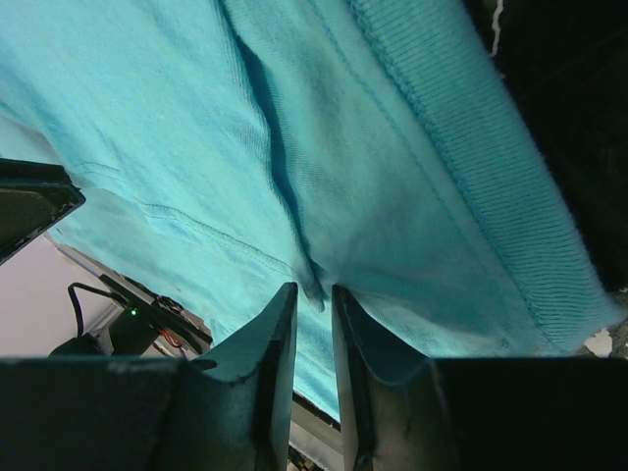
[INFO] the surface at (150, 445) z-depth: 1 in
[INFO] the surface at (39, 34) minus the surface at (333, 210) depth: 1 in
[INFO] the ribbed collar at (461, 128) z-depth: 3 in
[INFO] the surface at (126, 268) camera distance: 16 in
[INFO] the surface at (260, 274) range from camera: 7 in
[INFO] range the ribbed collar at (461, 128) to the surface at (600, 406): 2 in
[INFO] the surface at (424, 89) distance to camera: 3 in
